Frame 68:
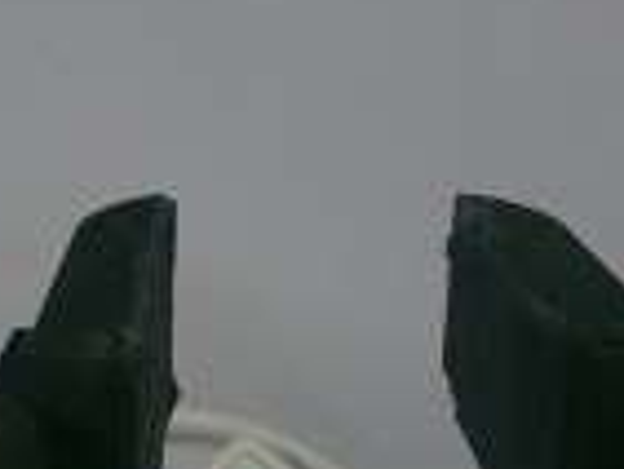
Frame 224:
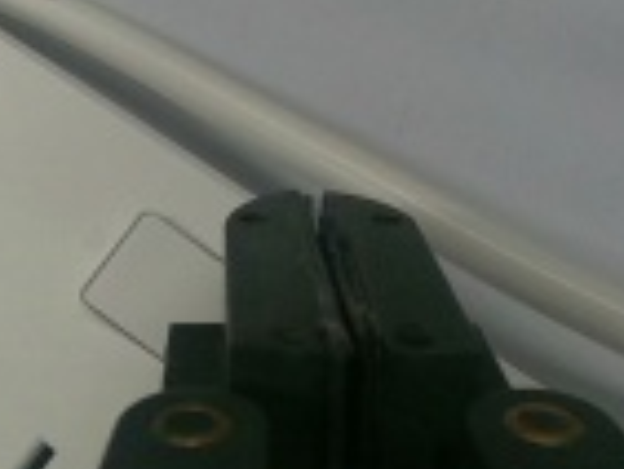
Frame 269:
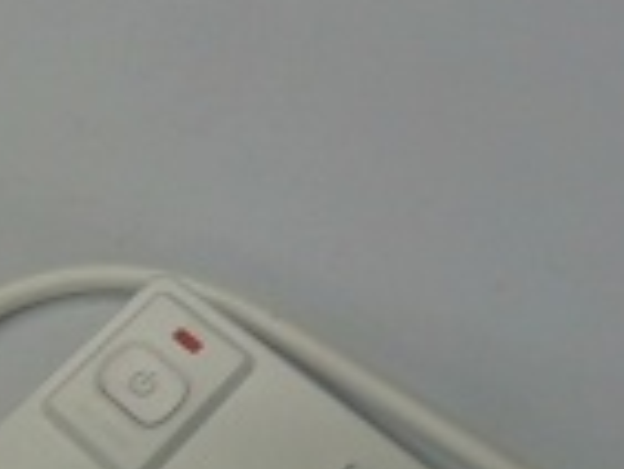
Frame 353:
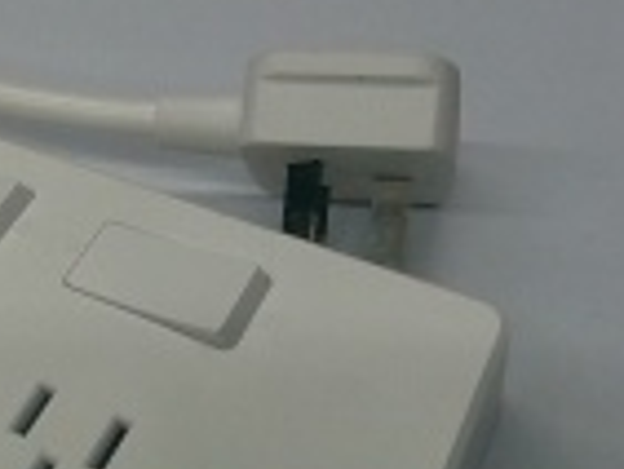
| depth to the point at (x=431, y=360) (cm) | 13.6 |
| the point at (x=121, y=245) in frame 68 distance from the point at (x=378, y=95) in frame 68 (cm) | 25.9 |
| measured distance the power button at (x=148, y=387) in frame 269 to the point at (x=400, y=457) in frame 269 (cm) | 5.4 |
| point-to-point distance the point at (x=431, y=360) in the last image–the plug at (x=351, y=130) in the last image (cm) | 4.0 |
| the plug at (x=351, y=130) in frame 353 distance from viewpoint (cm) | 15.5 |
